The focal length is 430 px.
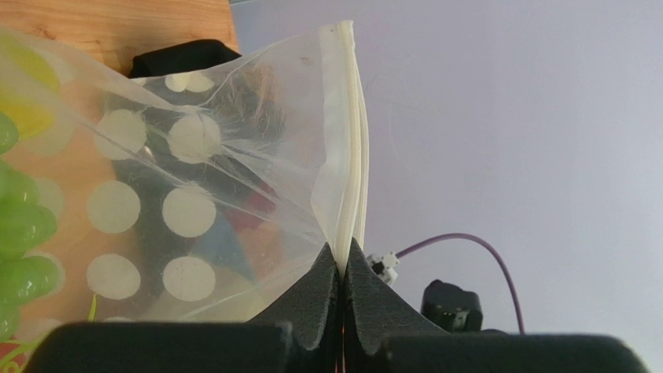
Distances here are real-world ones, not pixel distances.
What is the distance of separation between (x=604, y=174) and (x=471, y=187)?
0.231m

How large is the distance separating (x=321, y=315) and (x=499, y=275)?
82.6cm

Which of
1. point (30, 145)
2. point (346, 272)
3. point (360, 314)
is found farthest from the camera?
point (30, 145)

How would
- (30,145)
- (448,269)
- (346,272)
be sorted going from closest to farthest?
(346,272), (30,145), (448,269)

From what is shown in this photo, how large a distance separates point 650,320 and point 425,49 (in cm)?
68.0

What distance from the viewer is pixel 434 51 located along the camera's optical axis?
72.4 centimetres

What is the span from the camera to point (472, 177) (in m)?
0.775

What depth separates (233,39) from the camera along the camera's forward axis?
2.297 feet

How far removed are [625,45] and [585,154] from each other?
7.28 inches

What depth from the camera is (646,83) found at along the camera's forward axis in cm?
68.1

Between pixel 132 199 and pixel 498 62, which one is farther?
pixel 498 62

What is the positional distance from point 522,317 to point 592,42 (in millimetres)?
525

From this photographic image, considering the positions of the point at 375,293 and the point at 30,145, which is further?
the point at 30,145

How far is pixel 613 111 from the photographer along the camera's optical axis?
0.703m

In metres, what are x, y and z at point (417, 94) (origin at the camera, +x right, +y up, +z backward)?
(0.152, 0.162, -0.749)

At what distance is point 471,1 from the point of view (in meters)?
0.691

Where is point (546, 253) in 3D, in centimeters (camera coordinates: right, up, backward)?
(41.0, -12.8, -79.5)

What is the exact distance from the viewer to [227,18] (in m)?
0.676

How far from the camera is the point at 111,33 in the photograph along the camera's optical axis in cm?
41.3

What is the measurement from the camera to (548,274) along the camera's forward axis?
807mm

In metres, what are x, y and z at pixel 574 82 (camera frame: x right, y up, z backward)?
(0.407, 0.174, -0.700)

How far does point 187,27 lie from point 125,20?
0.127m

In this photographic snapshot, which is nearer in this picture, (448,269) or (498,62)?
(498,62)
